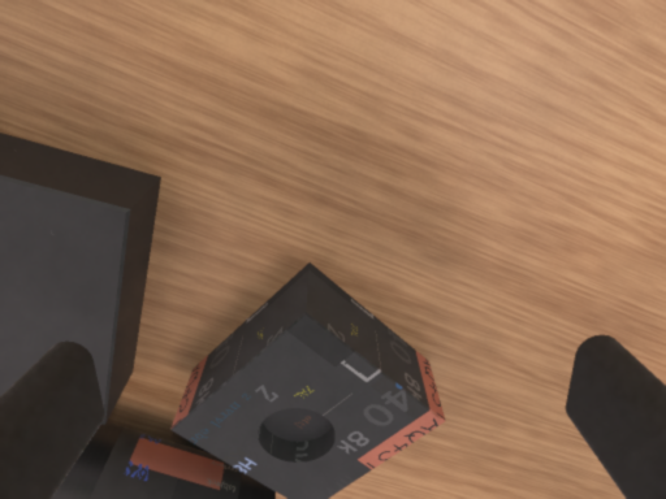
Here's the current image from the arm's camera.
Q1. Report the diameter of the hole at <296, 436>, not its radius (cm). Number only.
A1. 2.6

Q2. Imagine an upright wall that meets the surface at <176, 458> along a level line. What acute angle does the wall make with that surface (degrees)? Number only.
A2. 16

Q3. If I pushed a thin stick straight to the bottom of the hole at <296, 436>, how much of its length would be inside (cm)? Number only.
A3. 0.9

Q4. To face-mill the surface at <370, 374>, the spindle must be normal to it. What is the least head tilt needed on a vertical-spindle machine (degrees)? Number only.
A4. 1

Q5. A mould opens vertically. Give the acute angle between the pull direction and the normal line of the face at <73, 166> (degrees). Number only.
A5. 90

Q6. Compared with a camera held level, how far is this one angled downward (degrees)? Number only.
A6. 62

